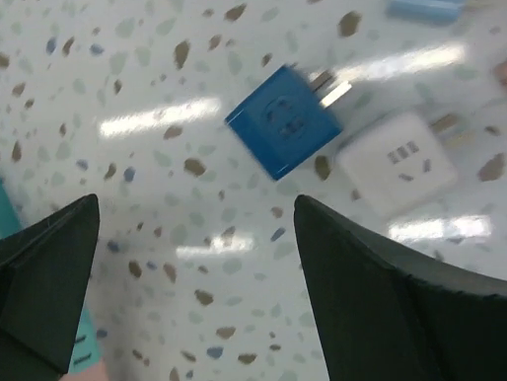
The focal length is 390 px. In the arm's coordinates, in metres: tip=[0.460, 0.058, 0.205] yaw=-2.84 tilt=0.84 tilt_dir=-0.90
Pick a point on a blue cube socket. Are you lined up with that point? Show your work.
Blue cube socket: pixel (282, 123)
Spot straight below the gripper: (268, 164)
Gap right in the picture ≈ 0.010 m
Gap up in the picture ≈ 0.028 m
Picture right, in the arm's axes = (cos(yaw), sin(yaw)) = (cos(-2.84), sin(-2.84)) = (-0.955, -0.297)
Picture up, in the arm's axes = (-sin(yaw), cos(yaw)) = (0.297, -0.955)
Move = gap right * picture right + gap up * picture up = 0.010 * (-0.955, -0.297) + 0.028 * (0.297, -0.955) = (-0.001, -0.030) m
New position = tip + move = (0.460, 0.058) + (-0.001, -0.030) = (0.459, 0.028) m
Distance to move = sqrt((-0.001)^2 + (-0.030)^2) = 0.030 m
Lined up (within 0.02 m)? 0.030 >= 0.02, so no
